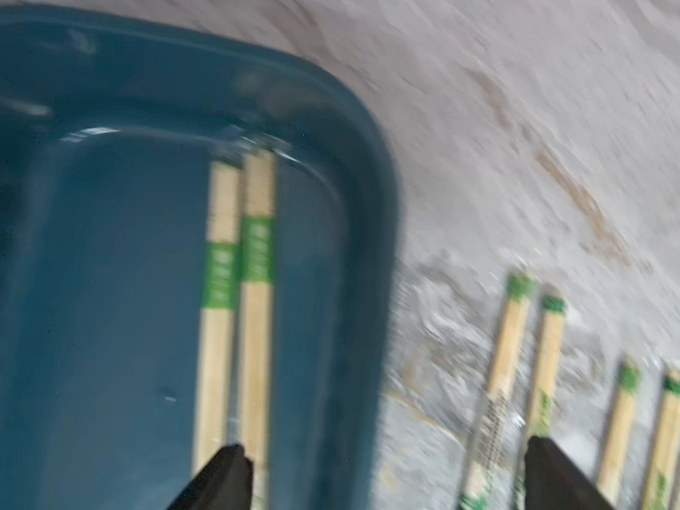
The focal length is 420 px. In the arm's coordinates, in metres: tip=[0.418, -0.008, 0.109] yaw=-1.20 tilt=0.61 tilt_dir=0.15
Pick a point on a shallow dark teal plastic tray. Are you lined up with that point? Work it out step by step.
Shallow dark teal plastic tray: at (0, 279)
Where the gripper would land, going straight down: (367, 405)
Error right in the picture ≈ -0.145 m
Error up in the picture ≈ 0.038 m
Picture right, in the arm's axes = (cos(yaw), sin(yaw)) = (cos(-1.20), sin(-1.20)) = (0.362, -0.932)
Picture up, in the arm's axes = (-sin(yaw), cos(yaw)) = (0.932, 0.362)
Move = error right × picture right + error up × picture up = -0.145 × (0.362, -0.932) + 0.038 × (0.932, 0.362) = (-0.017, 0.149) m
Target = tip + move = (0.418, -0.008) + (-0.017, 0.149) = (0.401, 0.141) m
Length of the move = √((-0.017)² + 0.149²) = 0.150 m
Lined up (within 0.02 m)? 0.150 ≥ 0.02, so no
